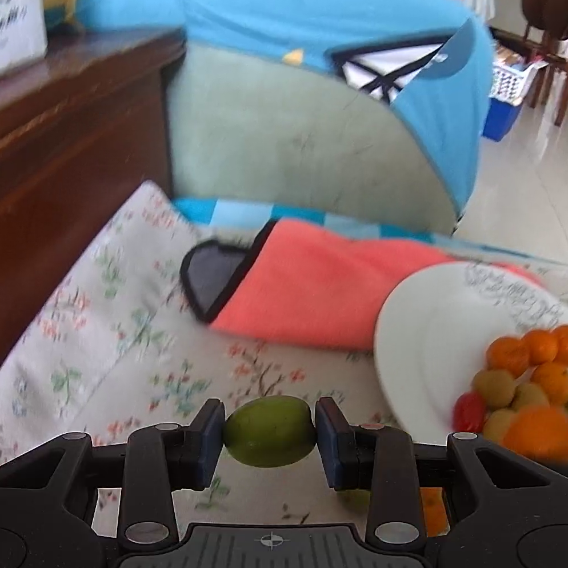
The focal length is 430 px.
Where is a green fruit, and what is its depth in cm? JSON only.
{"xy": [270, 438], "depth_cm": 13.6}
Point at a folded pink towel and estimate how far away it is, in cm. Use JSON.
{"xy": [318, 294], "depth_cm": 29.7}
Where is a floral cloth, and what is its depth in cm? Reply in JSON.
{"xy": [136, 334], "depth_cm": 29.7}
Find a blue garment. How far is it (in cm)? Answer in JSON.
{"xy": [272, 14], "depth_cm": 31.6}
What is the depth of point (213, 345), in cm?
29.5
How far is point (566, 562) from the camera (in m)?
0.045
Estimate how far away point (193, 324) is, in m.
0.309
